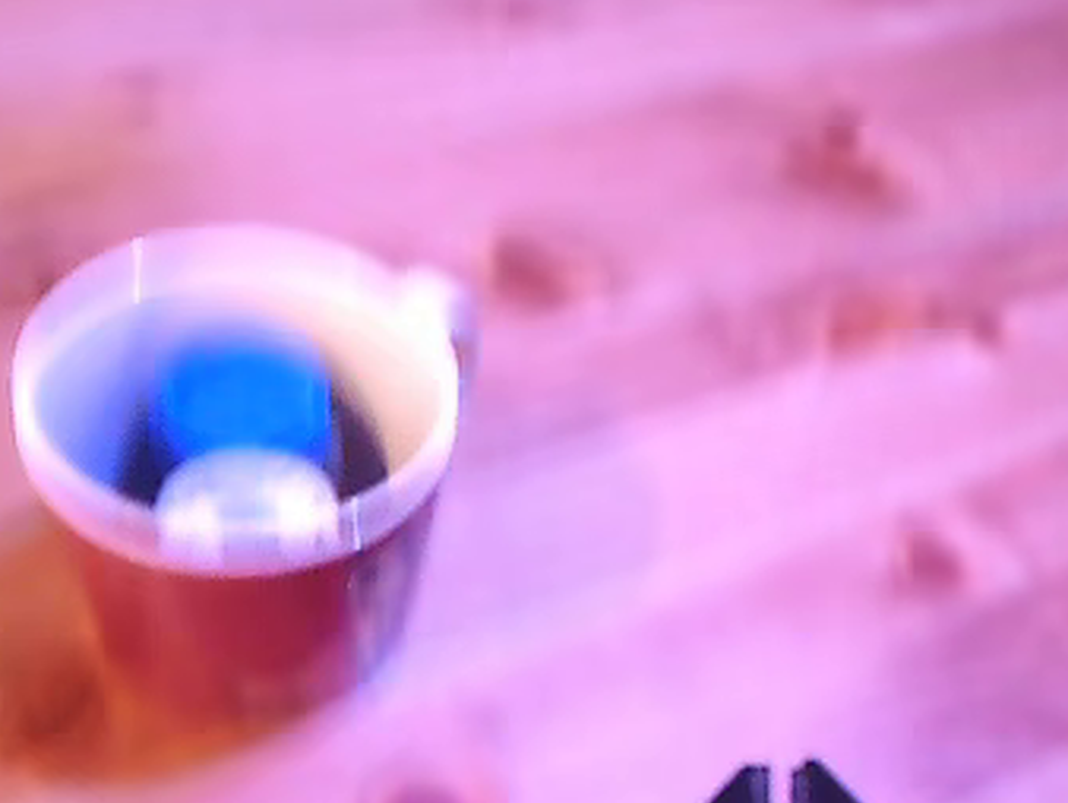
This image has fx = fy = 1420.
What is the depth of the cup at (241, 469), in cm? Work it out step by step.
True size ≈ 7.9 cm
Opposite edges: (15, 408), (426, 520)
Size in pixels = √((426 - 15)² + (520 - 408)²) = 426 px
Depth = focal length · true size / size in pixels = 1420 · 7.9 / 426 = 26.3 cm
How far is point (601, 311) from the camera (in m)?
0.440
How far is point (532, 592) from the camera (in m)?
0.368
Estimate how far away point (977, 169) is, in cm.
52.7
